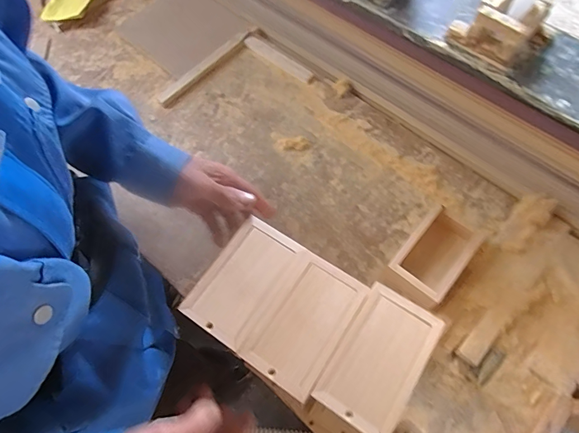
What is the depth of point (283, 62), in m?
0.73
